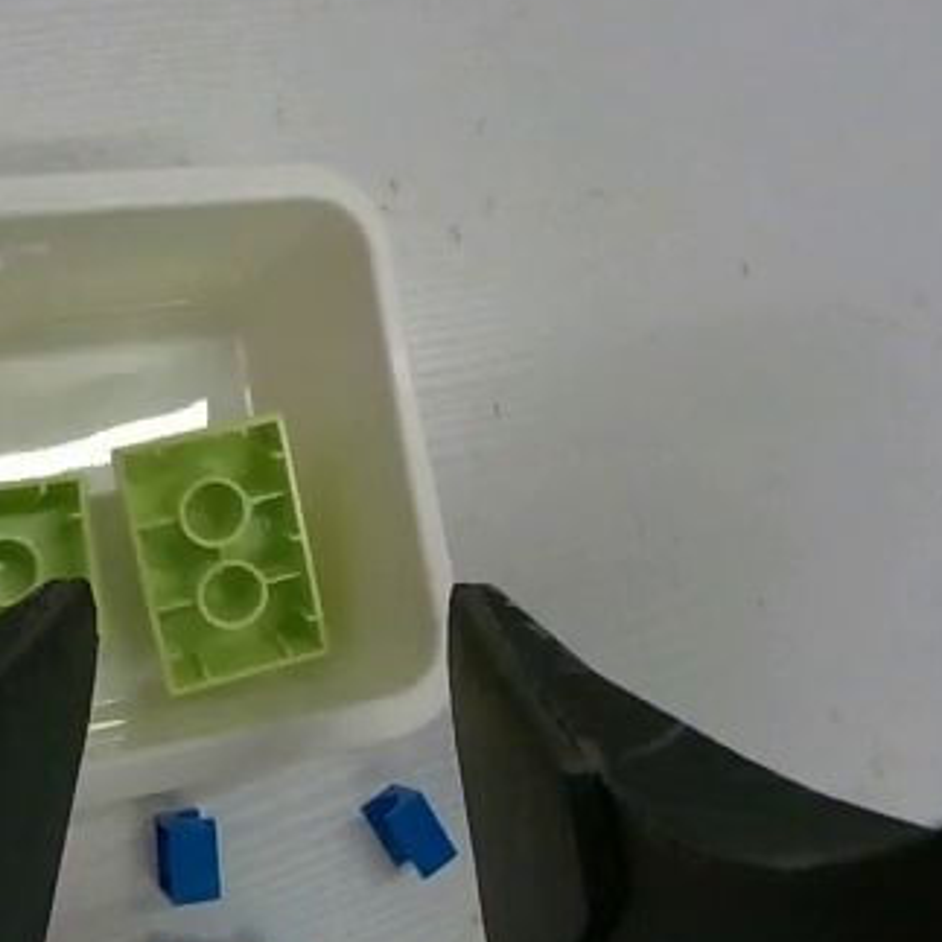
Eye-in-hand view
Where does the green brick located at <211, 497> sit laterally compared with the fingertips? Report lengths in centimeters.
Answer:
Left 1.7 centimeters
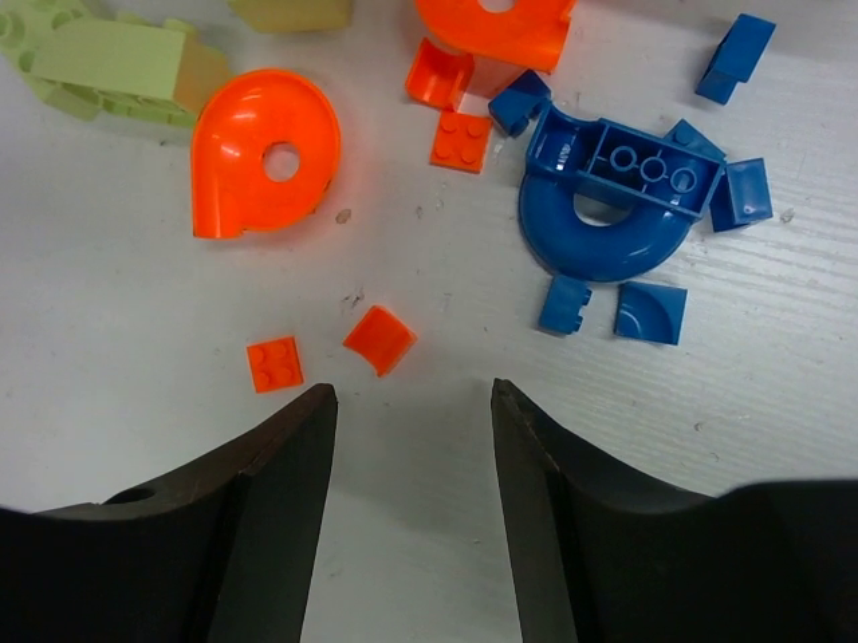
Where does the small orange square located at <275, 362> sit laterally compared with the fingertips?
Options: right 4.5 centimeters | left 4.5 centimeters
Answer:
left 4.5 centimeters
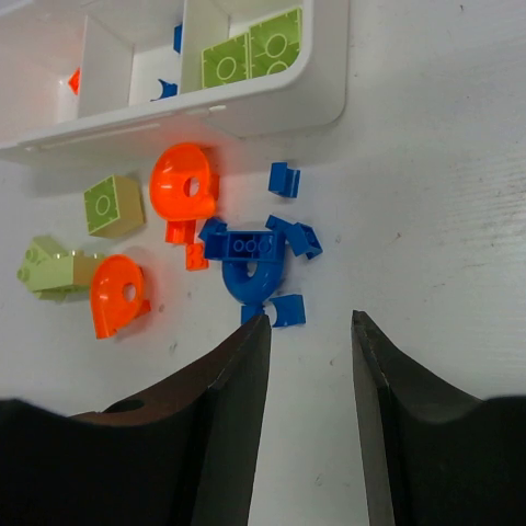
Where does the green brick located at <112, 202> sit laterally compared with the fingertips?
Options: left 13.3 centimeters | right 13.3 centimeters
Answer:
left 13.3 centimeters
